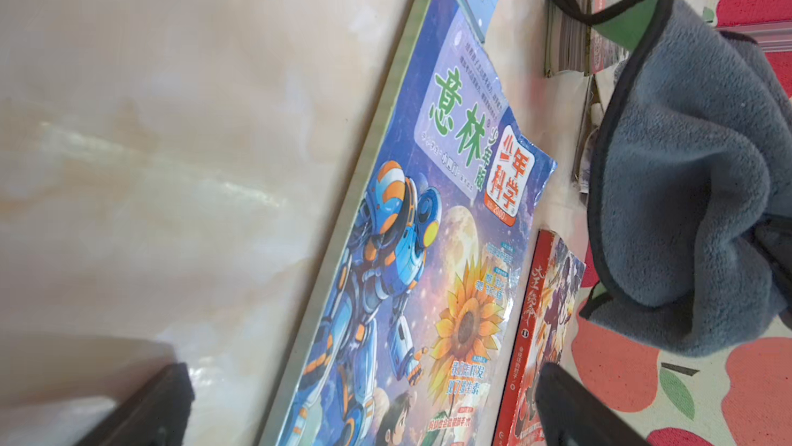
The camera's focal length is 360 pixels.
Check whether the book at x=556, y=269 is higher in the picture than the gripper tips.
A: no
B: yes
B
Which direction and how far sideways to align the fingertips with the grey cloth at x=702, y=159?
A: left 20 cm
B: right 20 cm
B
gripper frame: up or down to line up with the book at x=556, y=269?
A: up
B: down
B
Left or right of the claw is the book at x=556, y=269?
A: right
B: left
A
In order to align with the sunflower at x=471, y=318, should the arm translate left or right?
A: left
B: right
B
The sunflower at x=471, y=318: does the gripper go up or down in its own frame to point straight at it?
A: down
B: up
A
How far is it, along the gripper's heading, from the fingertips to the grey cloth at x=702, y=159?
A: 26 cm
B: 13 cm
B
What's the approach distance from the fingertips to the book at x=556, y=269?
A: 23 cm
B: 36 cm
A
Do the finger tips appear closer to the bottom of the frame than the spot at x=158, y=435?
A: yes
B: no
B
